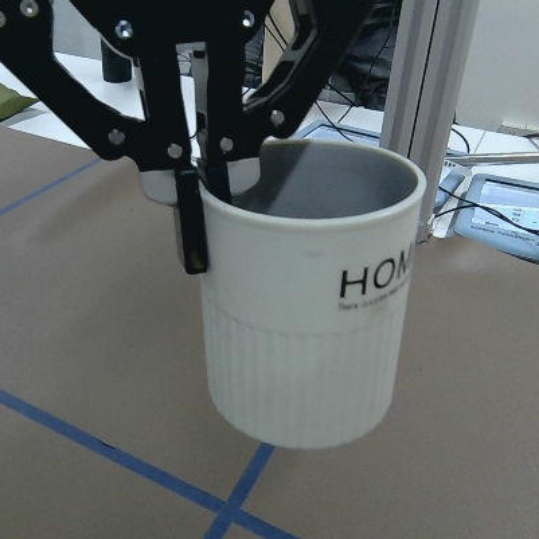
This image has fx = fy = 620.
The width across the cup at column 304, row 284 works out to 3 inches.
The estimated length of the cup at column 304, row 284 is 5 inches.
